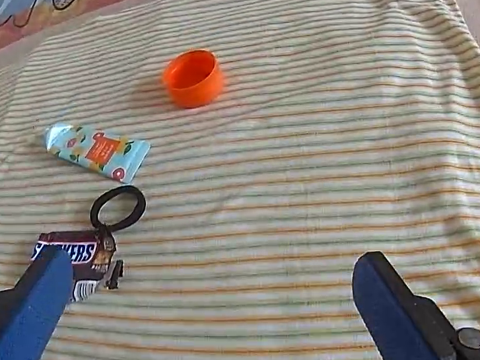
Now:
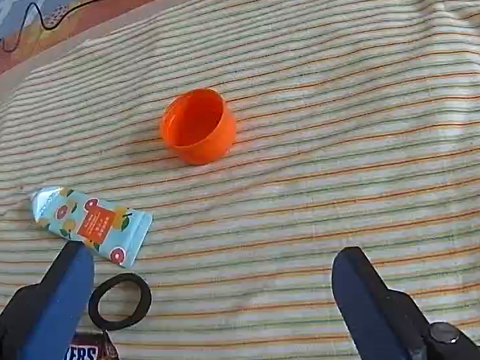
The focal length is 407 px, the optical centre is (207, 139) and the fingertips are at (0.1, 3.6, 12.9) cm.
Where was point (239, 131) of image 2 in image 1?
[226, 84]
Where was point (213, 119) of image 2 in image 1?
[206, 70]
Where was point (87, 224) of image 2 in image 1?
[94, 150]
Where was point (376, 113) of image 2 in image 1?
[334, 74]
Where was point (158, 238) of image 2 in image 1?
[154, 159]
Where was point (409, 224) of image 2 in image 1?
[354, 151]
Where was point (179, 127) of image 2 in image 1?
[178, 75]
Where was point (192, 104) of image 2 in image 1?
[190, 59]
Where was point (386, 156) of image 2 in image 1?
[339, 104]
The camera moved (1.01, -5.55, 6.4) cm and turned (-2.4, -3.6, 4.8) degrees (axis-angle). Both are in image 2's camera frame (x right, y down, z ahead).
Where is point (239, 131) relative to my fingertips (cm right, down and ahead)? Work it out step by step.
In image 1: (226, 84)
Lens distortion: small
With the camera's turn undone = (226, 84) rotated by (2.4, 3.6, -4.8) degrees = (246, 64)
Parallax in y = 64 - 131 = -67 px
Pixels from centre = 64 - 139 = -75 px
Depth = (focal length * move down - pixels from centre * move ahead) / parallax = (407 * (-5.55) - (-75) * 6.4) / (-67) = (-2258.85 - (-480)) / (-67) = -1778.85 / (-67) = 26.5 cm
Right of the camera = (x - centre x) * depth / focal length = (239 - 207) * 26.5 / 407 = 2.1 cm
Down from the camera = (y - centre y) * depth / focal length = (131 - 139) * 26.5 / 407 = -0.5 cm
Offset = (right, down, depth) - fingertips = (2.1, -0.5, 26.5) - (0.1, 3.6, 12.9) = (2.0, -4.1, 13.6) cm
Is that point where the fingertips would close? no
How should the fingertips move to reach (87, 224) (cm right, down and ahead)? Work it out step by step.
In image 1: (94, 150)
Lens distortion: small
With the camera's turn undone = (94, 150) rotated by (2.4, 3.6, -4.8) degrees = (122, 141)
Parallax in y = 141 - 224 = -83 px
Pixels from centre = 141 - 139 = 2 px
Depth = (focal length * move down - pixels from centre * move ahead) / parallax = (407 * (-5.55) - 2 * 6.4) / (-83) = (-2258.85 - 12.8) / (-83) = -2271.65 / (-83) = 27.4 cm
Right of the camera ~ -8.5 cm
Down from the camera ~ 6.0 cm
Offset = (right, down, depth) - fingertips = (-8.5, 6.0, 27.4) - (0.1, 3.6, 12.9) = (-8.6, 2.4, 14.5) cm
Is that point where the fingertips would close? no
